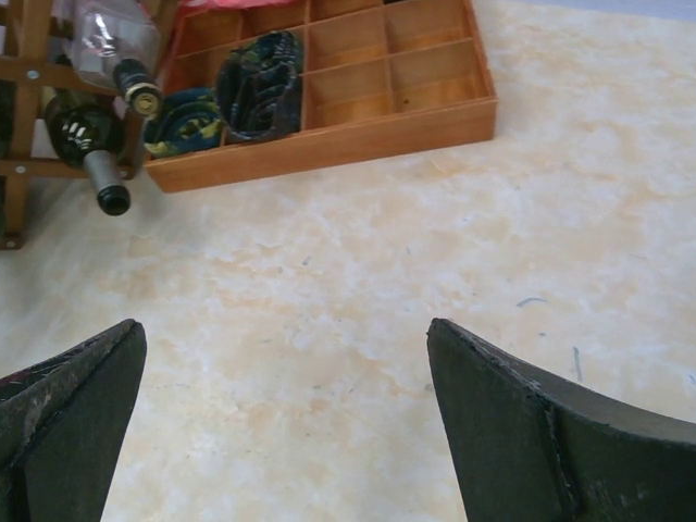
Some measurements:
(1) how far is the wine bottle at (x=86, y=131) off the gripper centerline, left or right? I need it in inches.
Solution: 8.0 in to the left.
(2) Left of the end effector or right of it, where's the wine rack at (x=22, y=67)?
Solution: Left.
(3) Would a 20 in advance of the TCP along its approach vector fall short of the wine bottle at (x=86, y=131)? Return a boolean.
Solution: False
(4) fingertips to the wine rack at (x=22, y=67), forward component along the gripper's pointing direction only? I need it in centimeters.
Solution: 32.4 cm.
